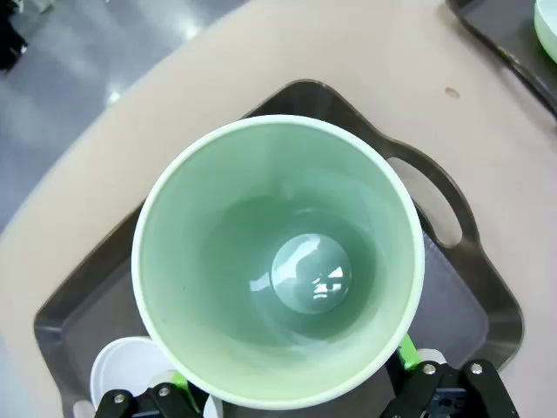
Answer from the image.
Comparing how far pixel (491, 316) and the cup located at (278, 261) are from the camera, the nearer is the cup located at (278, 261).
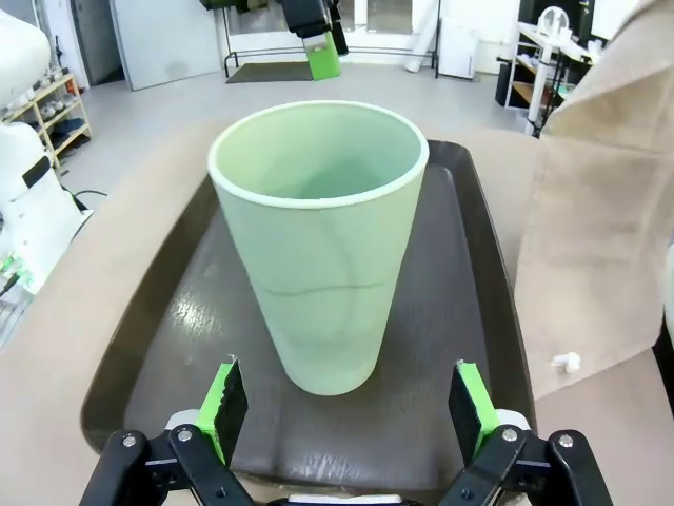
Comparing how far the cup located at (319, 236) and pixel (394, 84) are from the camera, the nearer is the cup located at (319, 236).
